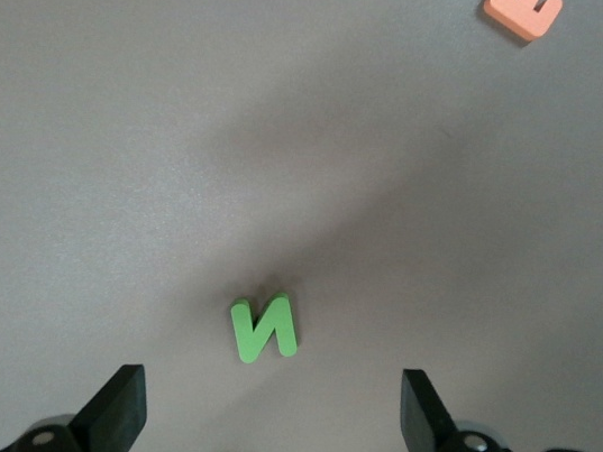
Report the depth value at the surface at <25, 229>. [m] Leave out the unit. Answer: 0.22
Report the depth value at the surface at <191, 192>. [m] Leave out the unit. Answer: 0.22
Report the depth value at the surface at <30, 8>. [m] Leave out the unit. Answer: 0.20
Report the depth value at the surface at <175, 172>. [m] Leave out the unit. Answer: 0.21
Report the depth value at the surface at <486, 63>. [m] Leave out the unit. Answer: 0.21
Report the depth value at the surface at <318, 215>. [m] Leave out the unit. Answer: 0.22
